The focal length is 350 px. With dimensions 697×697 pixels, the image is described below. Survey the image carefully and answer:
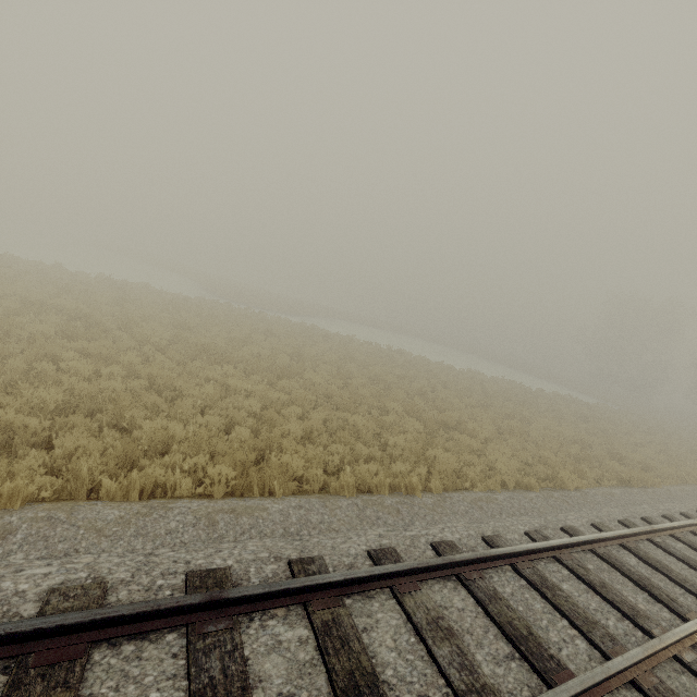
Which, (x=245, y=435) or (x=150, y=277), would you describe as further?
(x=150, y=277)

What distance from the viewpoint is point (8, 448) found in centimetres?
558

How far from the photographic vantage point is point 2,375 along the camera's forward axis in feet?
23.4

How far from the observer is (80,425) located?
235 inches

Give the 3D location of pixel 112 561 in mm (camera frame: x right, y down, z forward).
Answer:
(-2346, 2118, 3467)

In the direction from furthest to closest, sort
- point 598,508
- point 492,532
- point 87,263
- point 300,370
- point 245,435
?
point 87,263 > point 300,370 > point 598,508 > point 245,435 > point 492,532

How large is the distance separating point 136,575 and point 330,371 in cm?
1223

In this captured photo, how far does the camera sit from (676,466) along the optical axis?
584 inches

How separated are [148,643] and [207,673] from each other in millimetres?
564

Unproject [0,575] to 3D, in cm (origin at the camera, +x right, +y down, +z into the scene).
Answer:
(-303, 198, 304)

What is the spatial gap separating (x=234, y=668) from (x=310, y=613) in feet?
2.74

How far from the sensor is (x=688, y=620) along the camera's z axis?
4.92m

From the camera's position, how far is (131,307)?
53.7 ft

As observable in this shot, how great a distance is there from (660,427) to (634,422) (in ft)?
13.2

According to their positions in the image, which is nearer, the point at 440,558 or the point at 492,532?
the point at 440,558

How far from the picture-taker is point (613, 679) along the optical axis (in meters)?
3.61

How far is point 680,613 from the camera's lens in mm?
5004

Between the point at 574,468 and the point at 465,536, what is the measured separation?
7.04 meters

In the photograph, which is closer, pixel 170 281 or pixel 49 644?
pixel 49 644

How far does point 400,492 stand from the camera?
702 centimetres

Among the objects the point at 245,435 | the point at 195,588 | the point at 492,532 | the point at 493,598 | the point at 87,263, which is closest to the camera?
the point at 195,588

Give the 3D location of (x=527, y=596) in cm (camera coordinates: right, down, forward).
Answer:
(235, 325, 457)
